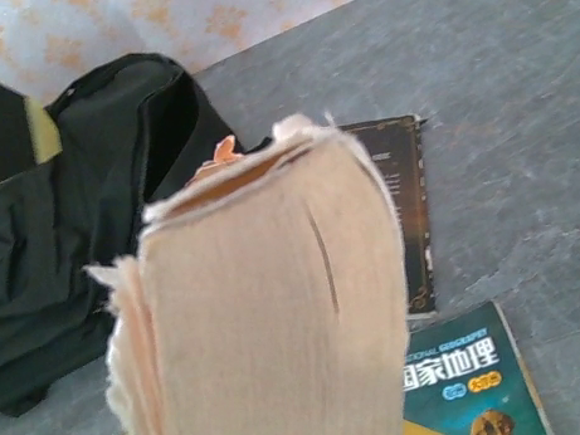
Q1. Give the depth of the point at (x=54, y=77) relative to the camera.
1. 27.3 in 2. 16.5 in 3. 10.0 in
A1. 1.

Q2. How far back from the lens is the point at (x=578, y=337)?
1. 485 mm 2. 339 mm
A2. 2.

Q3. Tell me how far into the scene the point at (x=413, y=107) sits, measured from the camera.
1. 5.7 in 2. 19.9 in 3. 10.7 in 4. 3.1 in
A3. 2.

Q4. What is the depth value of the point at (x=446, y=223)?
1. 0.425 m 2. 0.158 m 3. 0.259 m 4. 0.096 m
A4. 1.

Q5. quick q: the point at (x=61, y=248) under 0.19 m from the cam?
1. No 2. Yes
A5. 1.

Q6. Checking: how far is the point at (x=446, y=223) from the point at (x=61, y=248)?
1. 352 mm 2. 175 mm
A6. 1.

